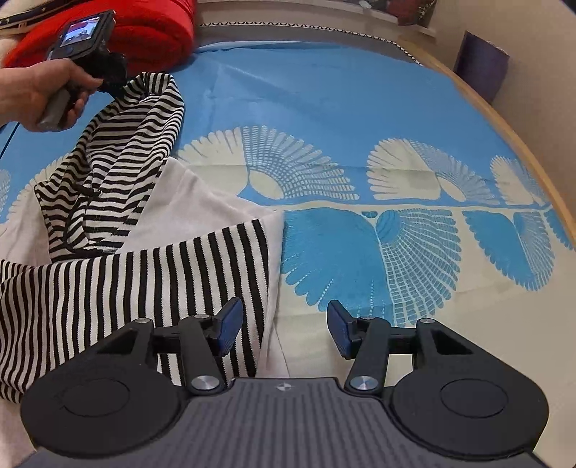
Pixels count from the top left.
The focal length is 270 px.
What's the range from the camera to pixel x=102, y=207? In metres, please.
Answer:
0.286 m
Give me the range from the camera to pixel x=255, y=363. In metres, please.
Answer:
0.212 m
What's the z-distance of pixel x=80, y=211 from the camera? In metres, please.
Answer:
0.270 m
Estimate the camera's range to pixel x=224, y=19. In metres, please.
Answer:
0.759 m
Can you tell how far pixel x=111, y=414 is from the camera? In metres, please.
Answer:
0.040 m
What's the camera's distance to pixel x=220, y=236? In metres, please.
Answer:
0.264 m
